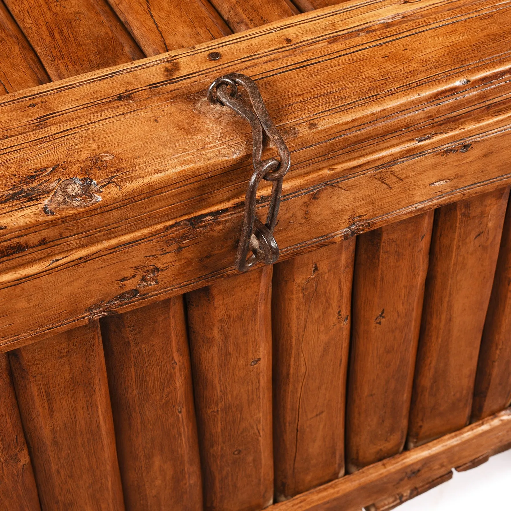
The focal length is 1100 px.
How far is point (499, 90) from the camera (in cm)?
94.1
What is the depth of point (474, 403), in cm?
123.9
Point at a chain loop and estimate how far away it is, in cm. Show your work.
Location: (263, 169)
Opposite edges: (244, 75), (265, 263)
Size in the image = √((265 − 244)² + (263 − 75)²) = 189 px
Real size ≈ 15.0 cm
Depth = focal length × real size / size in the image = 1100 × 15.0 / 189 = 87.3 cm
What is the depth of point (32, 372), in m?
0.926
